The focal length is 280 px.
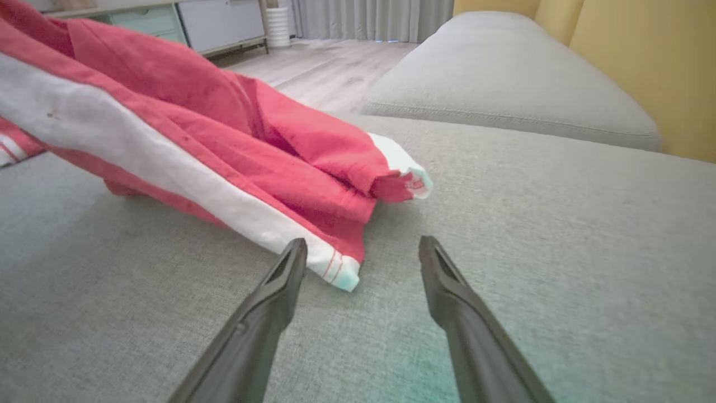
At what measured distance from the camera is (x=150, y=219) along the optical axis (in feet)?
0.653

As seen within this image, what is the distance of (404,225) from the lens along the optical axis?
0.183 metres

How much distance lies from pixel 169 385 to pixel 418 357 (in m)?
0.113

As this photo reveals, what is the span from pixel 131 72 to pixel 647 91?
853 mm

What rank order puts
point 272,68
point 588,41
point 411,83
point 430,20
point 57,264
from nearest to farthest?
1. point 57,264
2. point 411,83
3. point 588,41
4. point 272,68
5. point 430,20

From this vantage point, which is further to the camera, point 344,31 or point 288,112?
point 344,31

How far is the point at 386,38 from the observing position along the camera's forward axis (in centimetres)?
321.9

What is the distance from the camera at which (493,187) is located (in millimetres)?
215

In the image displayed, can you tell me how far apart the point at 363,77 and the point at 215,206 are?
210.4 cm

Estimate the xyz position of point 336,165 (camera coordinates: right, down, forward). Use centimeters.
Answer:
(-1.3, -3.5, 16.8)

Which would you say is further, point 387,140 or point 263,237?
point 387,140

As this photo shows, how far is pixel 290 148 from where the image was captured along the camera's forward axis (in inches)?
8.17

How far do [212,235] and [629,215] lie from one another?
293 mm

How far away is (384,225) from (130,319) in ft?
0.505

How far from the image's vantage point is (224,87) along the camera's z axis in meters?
0.198

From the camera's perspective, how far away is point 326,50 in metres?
2.883

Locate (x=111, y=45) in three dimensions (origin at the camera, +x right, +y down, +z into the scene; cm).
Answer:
(-15.7, -11.3, 16.7)

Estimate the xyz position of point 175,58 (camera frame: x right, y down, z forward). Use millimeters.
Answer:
(-123, -112, 182)

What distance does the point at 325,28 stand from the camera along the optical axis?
3.414 metres

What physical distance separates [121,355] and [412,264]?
0.514 feet

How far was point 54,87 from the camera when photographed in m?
0.126

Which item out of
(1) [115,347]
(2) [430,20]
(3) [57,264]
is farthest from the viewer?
(2) [430,20]

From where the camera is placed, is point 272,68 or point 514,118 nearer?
point 514,118
